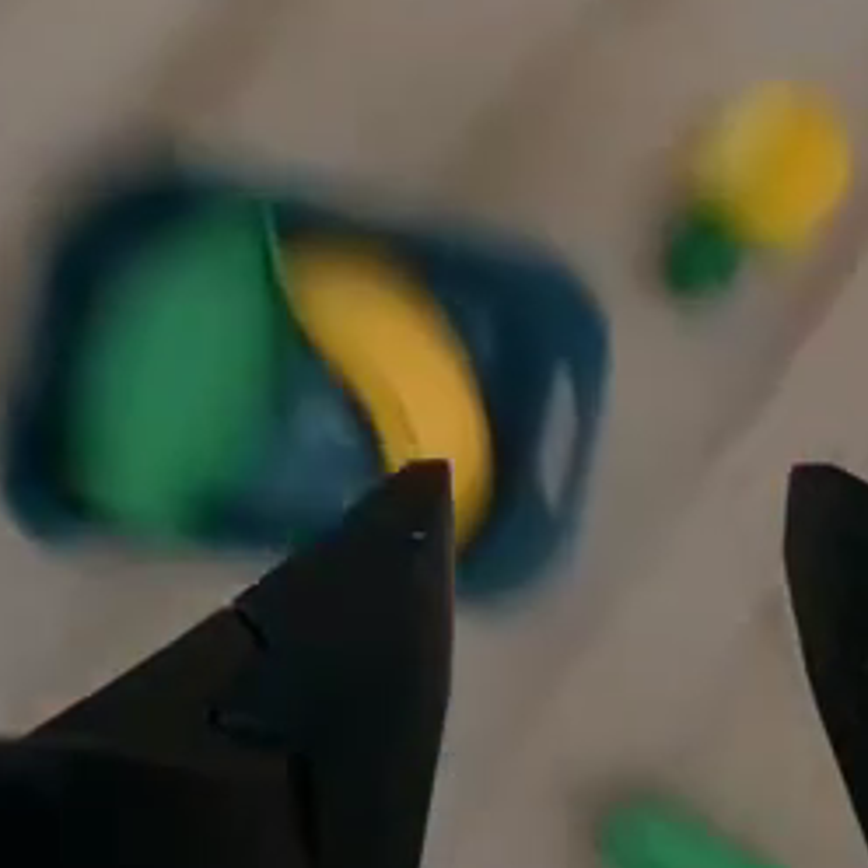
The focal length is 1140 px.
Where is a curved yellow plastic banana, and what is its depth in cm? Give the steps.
Pixel: (376, 323)
Edge pixels: (322, 240), (485, 502)
Size in pixels = sqrt((485 - 322)^2 + (502 - 240)^2) = 309 px
Actual size ≈ 9.0 cm
Depth = focal length * actual size / size in pixels = 1140 * 9.0 / 309 = 33.2 cm
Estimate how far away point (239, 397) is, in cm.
30.6
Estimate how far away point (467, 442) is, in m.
0.33
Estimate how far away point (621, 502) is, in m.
0.39
